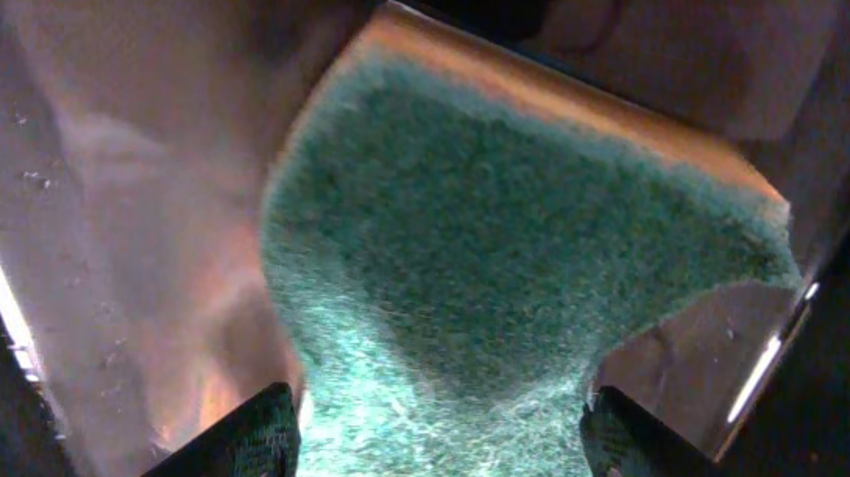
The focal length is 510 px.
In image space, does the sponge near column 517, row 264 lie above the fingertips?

Yes

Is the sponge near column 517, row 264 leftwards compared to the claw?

No

